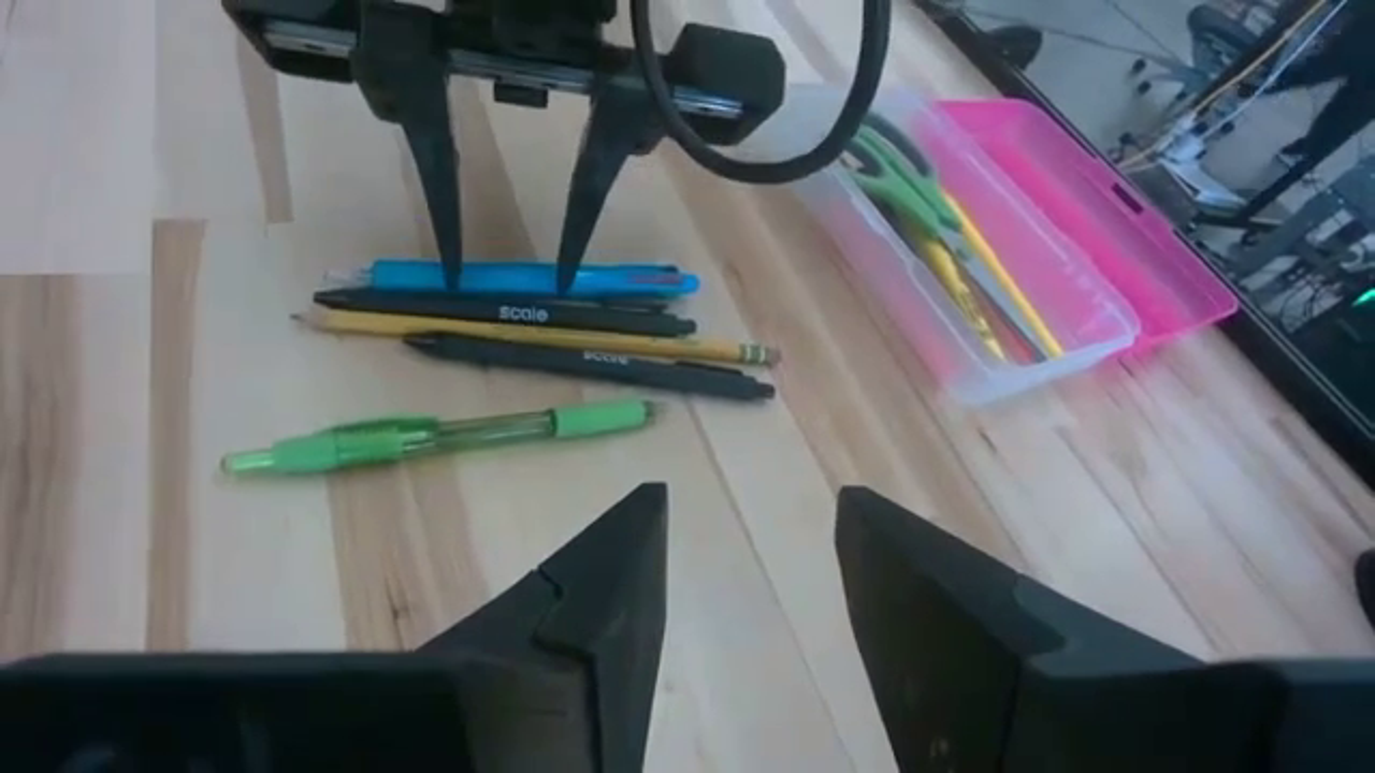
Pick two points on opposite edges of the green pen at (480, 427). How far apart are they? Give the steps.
True span ≈ 13.8 cm
Edge pixels: (221, 463), (653, 404)
Apparent span = sqrt((653 - 221)^2 + (463 - 404)^2) = 436 px
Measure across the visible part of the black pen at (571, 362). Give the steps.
True span ≈ 14.6 cm
Edge pixels: (404, 340), (775, 389)
Apparent span = sqrt((775 - 404)^2 + (389 - 340)^2) = 374 px
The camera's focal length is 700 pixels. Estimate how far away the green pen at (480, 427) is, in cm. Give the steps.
Depth = focal length * true span / apparent span = 700 * 13.8 / 436 = 22.2 cm
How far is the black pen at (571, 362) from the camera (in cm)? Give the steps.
Depth = focal length * true span / apparent span = 700 * 14.6 / 374 = 27.3 cm
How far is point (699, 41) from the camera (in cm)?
25.0
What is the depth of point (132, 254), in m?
0.23
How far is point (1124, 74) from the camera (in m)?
3.60
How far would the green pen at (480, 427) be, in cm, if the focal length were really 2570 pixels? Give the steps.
Depth = focal length * true span / apparent span = 2570 * 13.8 / 436 = 81.3 cm
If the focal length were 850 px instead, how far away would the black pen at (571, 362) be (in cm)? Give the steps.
Depth = focal length * true span / apparent span = 850 * 14.6 / 374 = 33.2 cm
